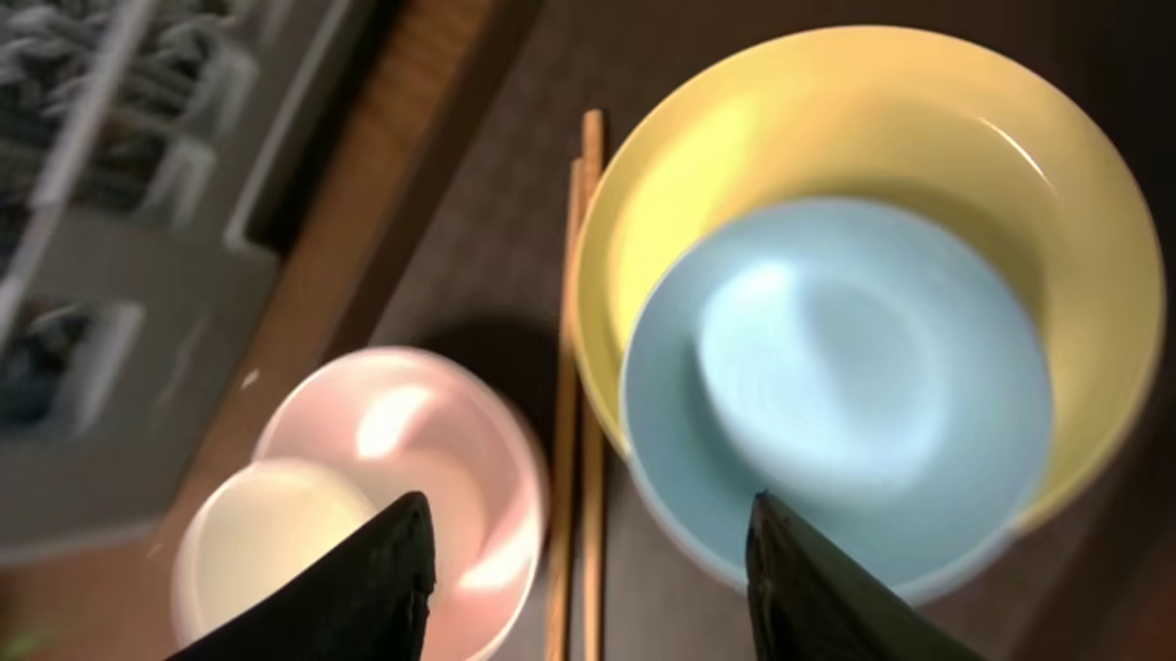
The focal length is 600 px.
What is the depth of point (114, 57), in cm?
19.1
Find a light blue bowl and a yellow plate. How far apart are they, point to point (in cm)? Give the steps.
Light blue bowl: pixel (835, 377), depth ~ 21.6 cm
Yellow plate: pixel (884, 112), depth ~ 20.9 cm
Gap across the image ~ 9.5 cm
Depth gap = 21.6 - 20.9 = 0.7 cm
Straight-line distance = sqrt(gap across the image**2 + depth gap**2) = sqrt(9.5**2 + 0.7**2) = 9.5 cm
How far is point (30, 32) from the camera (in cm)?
31.8
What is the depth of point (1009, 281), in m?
0.206
